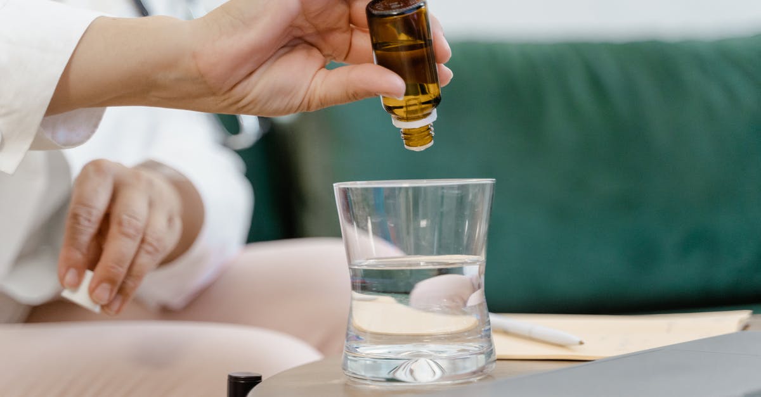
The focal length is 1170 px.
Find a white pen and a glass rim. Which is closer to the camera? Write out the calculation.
White pen: at (533, 331), depth ≈ 66.3 cm
Glass rim: at (414, 182), depth ≈ 55.3 cm
Comparison: 55.3 < 66.3
Answer: glass rim
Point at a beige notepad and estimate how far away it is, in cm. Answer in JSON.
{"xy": [616, 333], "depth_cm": 68.3}
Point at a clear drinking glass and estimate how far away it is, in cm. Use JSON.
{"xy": [417, 280], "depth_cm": 55.2}
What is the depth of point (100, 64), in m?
0.626
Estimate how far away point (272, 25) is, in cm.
62.1
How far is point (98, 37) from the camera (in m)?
0.631
